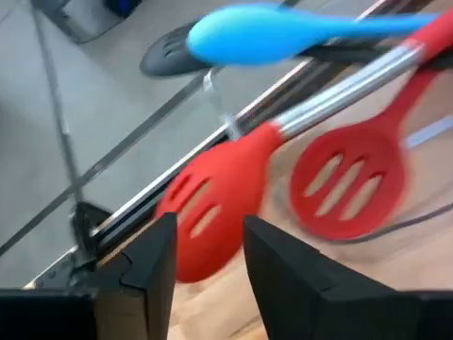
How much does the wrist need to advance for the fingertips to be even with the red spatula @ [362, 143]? 8.3 centimetres.
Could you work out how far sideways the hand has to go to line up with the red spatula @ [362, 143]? Right by 9.9 centimetres.
